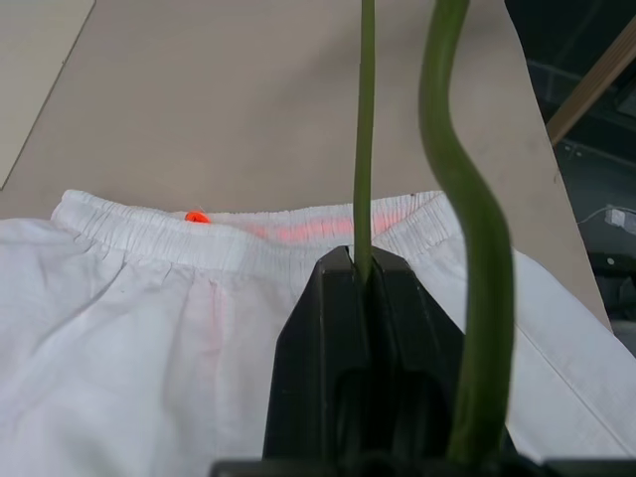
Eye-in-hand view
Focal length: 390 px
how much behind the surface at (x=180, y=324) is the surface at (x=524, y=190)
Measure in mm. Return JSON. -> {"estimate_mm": 80}
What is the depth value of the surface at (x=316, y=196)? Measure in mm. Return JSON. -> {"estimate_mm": 266}
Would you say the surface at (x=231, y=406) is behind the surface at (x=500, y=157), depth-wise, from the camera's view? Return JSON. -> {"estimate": false}
